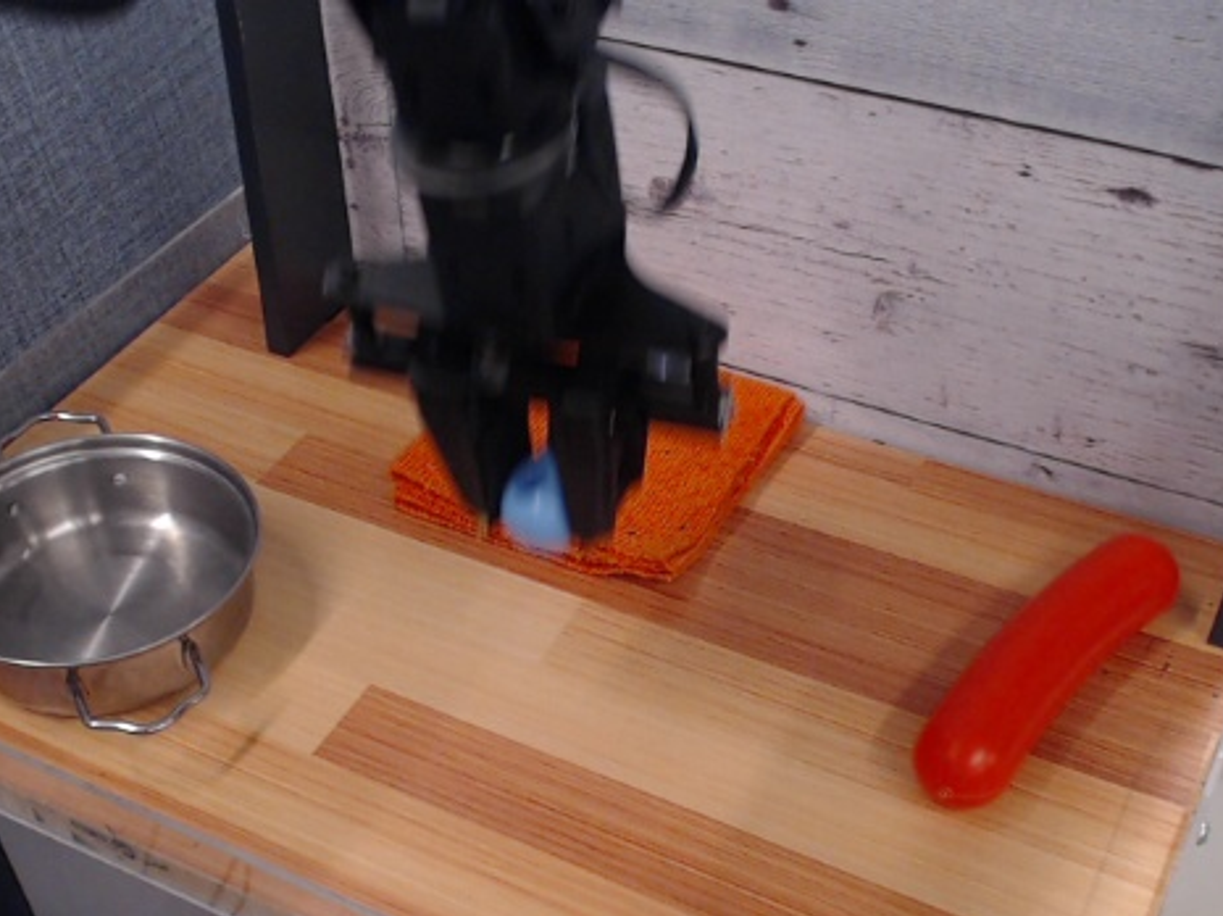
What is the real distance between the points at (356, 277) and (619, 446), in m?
0.076
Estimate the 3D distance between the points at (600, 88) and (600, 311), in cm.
4.9
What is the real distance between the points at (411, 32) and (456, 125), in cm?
2.1
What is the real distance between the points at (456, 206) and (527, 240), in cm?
1.7
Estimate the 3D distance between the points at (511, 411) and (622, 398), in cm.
5.4
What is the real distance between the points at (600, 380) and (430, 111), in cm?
7.4
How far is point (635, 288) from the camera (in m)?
0.371
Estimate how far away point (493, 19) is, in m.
0.309
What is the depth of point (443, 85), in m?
0.324
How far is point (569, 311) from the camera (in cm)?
36.8
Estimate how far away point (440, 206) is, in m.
0.349
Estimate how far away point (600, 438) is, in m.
0.379
